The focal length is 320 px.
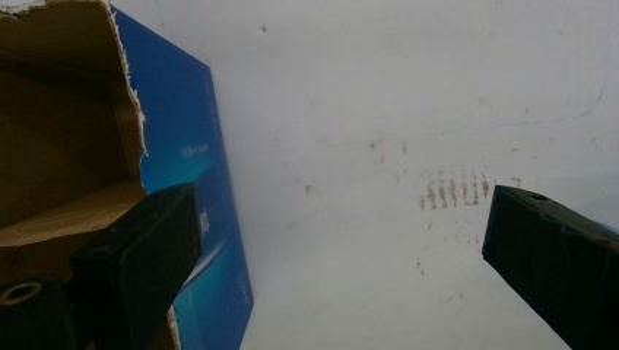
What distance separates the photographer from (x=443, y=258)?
0.335 meters

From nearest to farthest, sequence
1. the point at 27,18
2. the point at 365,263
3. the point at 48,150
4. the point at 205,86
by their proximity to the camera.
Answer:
1. the point at 27,18
2. the point at 48,150
3. the point at 205,86
4. the point at 365,263

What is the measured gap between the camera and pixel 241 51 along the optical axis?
295 mm

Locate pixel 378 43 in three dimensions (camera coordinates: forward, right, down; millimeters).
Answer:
(295, 64, -124)

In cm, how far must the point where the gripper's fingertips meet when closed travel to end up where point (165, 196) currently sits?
5.6

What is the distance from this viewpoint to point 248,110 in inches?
11.99

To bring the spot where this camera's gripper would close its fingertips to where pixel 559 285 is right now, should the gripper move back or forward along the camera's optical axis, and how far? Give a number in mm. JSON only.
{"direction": "back", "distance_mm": 44}

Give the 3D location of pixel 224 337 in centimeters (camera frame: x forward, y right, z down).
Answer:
(23.4, -6.4, 12.0)

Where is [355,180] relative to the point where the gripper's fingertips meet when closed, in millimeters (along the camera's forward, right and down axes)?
(205, 36, -3)

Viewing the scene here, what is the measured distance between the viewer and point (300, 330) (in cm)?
34.9

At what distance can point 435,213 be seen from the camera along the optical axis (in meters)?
0.326

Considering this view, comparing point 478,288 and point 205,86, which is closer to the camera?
point 205,86

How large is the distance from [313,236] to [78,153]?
0.712ft

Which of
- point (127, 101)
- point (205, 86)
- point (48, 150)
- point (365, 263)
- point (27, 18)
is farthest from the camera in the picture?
point (365, 263)

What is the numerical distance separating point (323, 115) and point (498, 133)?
0.572ft

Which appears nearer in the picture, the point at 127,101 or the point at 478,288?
the point at 127,101

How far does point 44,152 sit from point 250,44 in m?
0.183

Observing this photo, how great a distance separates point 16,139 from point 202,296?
0.150 meters

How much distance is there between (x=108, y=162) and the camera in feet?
0.916

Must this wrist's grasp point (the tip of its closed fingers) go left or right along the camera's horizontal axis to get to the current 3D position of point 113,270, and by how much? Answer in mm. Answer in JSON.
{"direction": "left", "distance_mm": 45}

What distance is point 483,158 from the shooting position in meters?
0.316

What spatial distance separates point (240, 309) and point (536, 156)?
0.324 meters

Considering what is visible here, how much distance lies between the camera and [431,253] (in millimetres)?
334

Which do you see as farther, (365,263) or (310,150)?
(365,263)

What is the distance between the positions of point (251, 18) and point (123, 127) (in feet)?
0.522

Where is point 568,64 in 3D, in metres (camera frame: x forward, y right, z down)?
(0.301, 0.248, -0.106)

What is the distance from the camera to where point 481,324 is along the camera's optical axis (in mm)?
351
